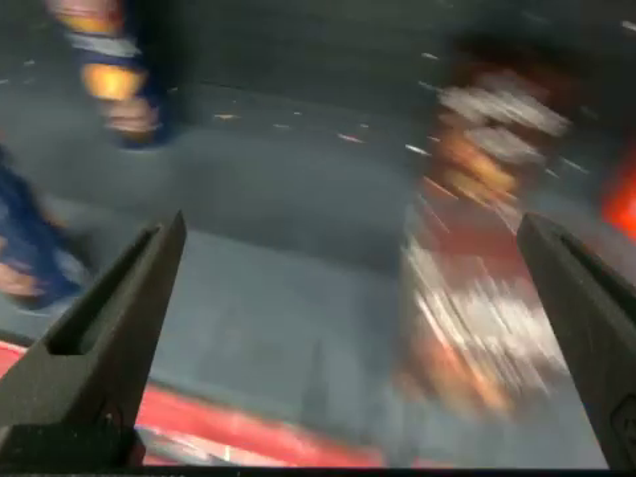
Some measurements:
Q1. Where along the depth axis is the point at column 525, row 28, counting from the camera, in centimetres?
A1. 37.7 cm

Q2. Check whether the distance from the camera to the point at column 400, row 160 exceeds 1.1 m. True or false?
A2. false

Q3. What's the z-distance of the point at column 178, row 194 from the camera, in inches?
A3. 17.3 in

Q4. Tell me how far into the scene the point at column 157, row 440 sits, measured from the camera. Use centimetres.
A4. 32.8 cm

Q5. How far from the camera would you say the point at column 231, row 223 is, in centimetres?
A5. 41.7 cm

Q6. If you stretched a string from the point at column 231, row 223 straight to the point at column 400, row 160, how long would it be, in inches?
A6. 7.4 in

